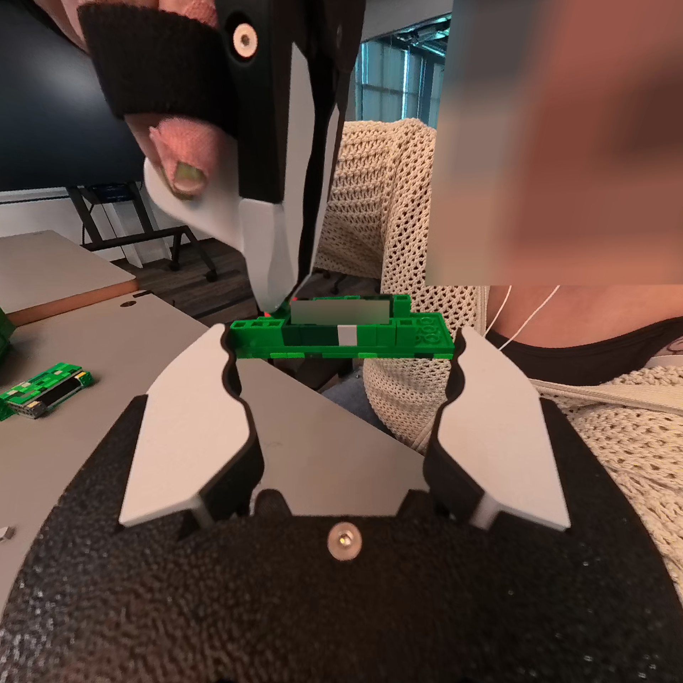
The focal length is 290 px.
Query: Which one is more in the foreground, the grey table seen at (111, 332) or the surface at (508, 310)?
A. the grey table seen at (111, 332)
B. the surface at (508, 310)
Result: B. the surface at (508, 310)
Query: What's the camera's distance to the cream knit sweater seen at (406, 221)?
A. 14.8 centimeters
B. 3.1 centimeters
C. 32.3 centimeters
D. 6.8 centimeters
Result: C. 32.3 centimeters
Query: How much distance lies between the cream knit sweater seen at (406, 221) and the grey table seen at (111, 332), point to point?
A. 62.8 centimeters
B. 31.1 centimeters
Result: A. 62.8 centimeters
Query: How far off is the surface at (572, 413) from the surface at (508, 310)?
A. 26.3 centimeters
B. 10.8 centimeters
C. 41.0 centimeters
D. 16.8 centimeters
Result: B. 10.8 centimeters
Query: What's the camera depth reading for the surface at (509, 416)?
A. 14.9 centimeters
B. 28.2 centimeters
C. 7.8 centimeters
Result: C. 7.8 centimeters
Query: In this picture, how far from the camera is the surface at (9, 207)?
A. 126.0 centimeters
B. 274.4 centimeters
Result: B. 274.4 centimeters
